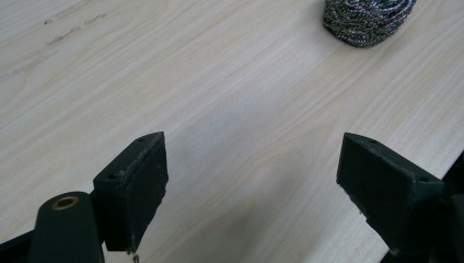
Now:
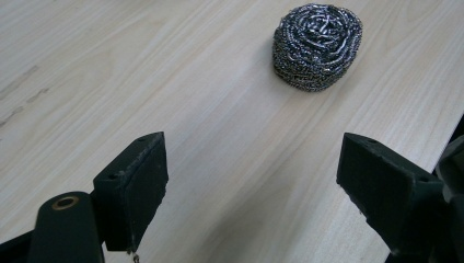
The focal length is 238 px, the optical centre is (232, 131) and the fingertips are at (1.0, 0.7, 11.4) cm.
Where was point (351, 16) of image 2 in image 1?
out of view
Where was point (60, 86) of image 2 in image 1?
[117, 13]
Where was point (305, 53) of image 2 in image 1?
out of view
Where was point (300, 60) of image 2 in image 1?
[357, 6]
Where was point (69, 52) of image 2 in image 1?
out of view
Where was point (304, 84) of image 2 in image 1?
[354, 37]
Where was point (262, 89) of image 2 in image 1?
[308, 39]
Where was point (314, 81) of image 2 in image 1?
[365, 32]
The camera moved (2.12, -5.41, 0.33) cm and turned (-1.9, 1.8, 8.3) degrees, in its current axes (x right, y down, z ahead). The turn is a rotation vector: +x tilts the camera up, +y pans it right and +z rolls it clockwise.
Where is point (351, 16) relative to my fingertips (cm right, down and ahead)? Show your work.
In image 1: out of view, so can't triangulate
Depth by eye ≈ 15.8 cm
Right of the camera = (x − centre x) × depth ÷ focal length = (351 − 232) × 15.8 ÷ 238 = 7.9 cm
Down from the camera = (y − centre y) × depth ÷ focal length = (16 − 131) × 15.8 ÷ 238 = -7.6 cm
From the fingertips = (right, down, depth) − fingertips = (7.9, -7.6, 15.8) − (1.0, 0.7, 11.4) = (6.9, -8.3, 4.4) cm
Between the fingers? no
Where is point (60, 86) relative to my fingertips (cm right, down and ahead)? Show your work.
In image 1: (117, 13)
Lens distortion: small
With the camera's turn undone = (117, 13) rotated by (1.9, -1.8, -8.3) degrees = (89, 20)
Parallax in y = 20 − 86 = -66 px
Pixels from centre = 20 − 131 = -111 px
Depth = (focal length × move down − pixels from centre × move ahead) ÷ parallax = (238 × (-5.41) − (-111) × 0.33) ÷ (-66) = (-1287.58 − (-36.63)) ÷ (-66) = -1250.95 ÷ (-66) = 19.0 cm
Right of the camera ≈ -13.9 cm
Down from the camera ≈ -3.7 cm
From the fingertips = (right, down, depth) − fingertips = (-13.9, -3.7, 19.0) − (1.0, 0.7, 11.4) = (-14.9, -4.4, 7.6) cm
Between the fingers? no
